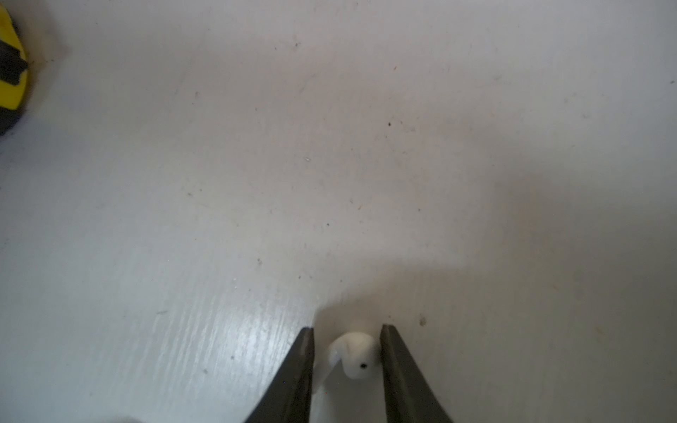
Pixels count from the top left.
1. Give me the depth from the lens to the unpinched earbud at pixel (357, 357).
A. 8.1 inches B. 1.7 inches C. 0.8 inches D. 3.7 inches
D
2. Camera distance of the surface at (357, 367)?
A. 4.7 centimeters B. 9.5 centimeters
B
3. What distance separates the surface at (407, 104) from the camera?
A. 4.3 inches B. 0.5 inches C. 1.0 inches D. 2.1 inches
A
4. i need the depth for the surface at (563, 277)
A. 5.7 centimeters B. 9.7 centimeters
B
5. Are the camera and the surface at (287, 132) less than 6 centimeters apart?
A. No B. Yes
A
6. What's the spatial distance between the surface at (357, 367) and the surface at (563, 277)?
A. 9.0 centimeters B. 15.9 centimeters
A
